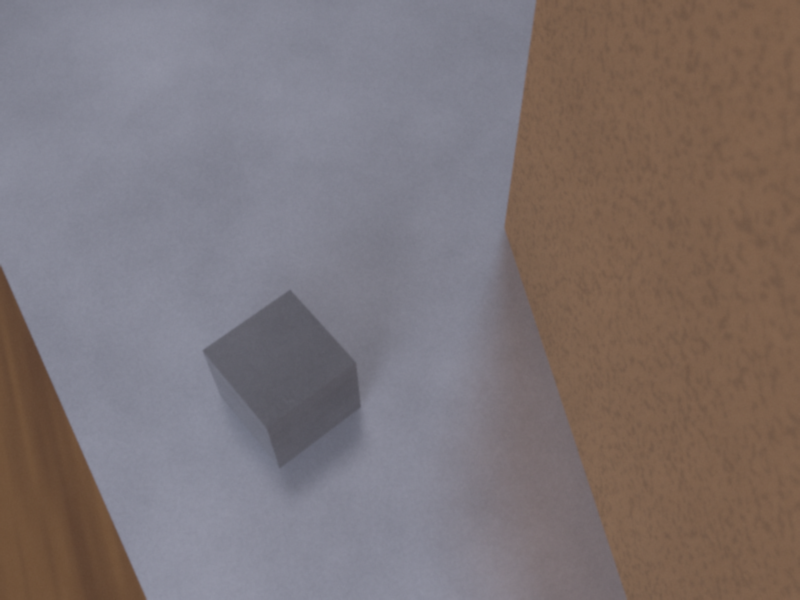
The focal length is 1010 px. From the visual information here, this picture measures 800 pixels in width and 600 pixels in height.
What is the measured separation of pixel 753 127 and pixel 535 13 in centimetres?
9.0

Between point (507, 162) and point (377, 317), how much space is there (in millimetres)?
61

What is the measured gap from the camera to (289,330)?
228mm

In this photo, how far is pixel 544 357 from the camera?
25.1cm

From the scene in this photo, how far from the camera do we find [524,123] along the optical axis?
8.99 inches

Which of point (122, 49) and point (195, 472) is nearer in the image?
point (195, 472)

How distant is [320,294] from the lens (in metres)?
0.26

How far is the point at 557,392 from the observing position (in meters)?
0.25

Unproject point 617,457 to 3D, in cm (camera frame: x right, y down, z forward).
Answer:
(4.5, 3.2, 20.7)

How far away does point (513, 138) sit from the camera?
286 millimetres

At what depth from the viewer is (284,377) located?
22.2 cm

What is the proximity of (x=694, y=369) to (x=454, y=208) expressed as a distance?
5.00 inches

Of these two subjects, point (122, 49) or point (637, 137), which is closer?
point (637, 137)

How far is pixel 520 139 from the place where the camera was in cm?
23.5

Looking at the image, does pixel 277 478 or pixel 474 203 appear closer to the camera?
pixel 277 478

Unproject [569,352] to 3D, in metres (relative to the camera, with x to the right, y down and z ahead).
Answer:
(0.038, 0.012, 0.229)

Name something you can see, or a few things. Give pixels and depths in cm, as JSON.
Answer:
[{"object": "cube", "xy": [284, 377], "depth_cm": 22.2}]

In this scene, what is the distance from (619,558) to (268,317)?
0.10 m
